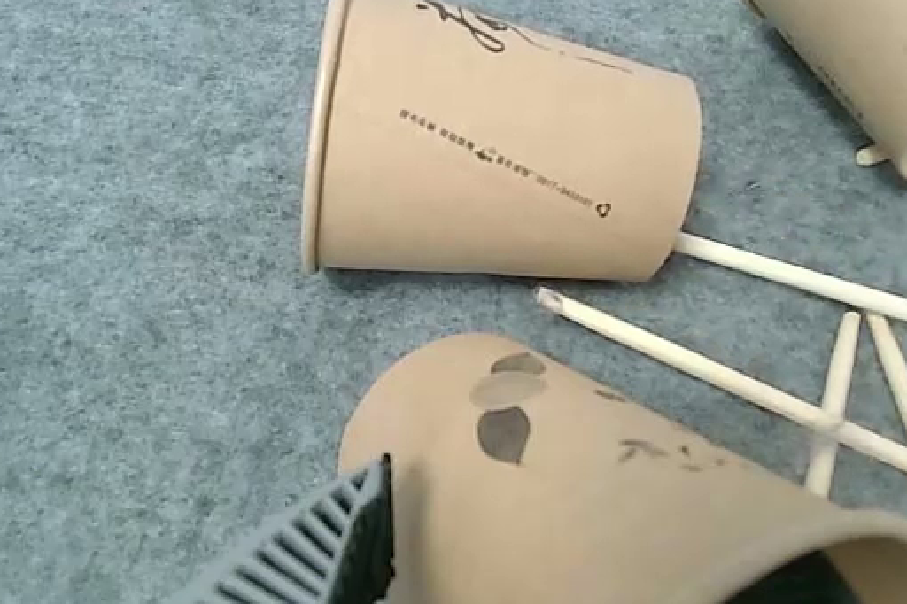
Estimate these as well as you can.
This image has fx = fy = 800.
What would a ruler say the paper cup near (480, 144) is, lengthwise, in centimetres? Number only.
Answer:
8.6
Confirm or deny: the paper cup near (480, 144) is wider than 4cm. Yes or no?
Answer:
yes
